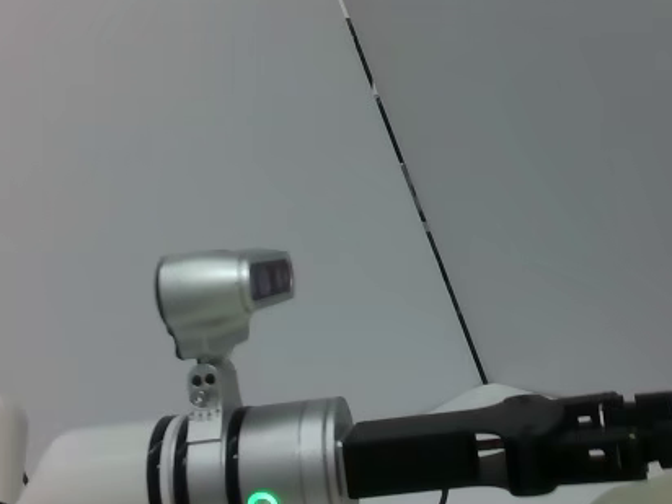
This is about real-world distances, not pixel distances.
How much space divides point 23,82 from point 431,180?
349mm

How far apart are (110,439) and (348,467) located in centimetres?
10.8

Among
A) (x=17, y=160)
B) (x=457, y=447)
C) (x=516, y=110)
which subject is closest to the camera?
(x=457, y=447)

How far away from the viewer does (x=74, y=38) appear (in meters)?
0.825

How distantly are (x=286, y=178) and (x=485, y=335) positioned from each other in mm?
232

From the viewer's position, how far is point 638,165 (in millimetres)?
623

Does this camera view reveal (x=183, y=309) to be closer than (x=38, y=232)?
Yes

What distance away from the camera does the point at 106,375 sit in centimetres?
84.4

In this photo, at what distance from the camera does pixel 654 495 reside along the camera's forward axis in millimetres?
524

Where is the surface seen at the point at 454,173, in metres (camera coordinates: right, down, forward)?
(0.101, -0.067, 0.837)

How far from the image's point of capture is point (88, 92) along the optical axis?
0.830 m

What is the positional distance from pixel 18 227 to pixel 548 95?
1.429 feet

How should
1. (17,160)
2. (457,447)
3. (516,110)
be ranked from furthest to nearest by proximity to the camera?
1. (17,160)
2. (516,110)
3. (457,447)

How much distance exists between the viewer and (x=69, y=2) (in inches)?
32.39

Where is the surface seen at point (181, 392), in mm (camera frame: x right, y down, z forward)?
(-131, 120, 863)

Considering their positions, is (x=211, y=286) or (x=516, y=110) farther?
(x=516, y=110)

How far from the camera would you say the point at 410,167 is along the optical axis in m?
0.903

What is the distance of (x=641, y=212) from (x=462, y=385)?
1.140 ft

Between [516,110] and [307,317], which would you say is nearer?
[516,110]

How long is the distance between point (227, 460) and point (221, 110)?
47.9 cm

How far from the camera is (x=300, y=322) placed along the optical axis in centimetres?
89.1

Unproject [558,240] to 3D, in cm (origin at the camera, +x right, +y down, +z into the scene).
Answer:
(16.8, -0.9, 73.8)

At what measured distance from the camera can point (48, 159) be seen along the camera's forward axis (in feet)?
2.700
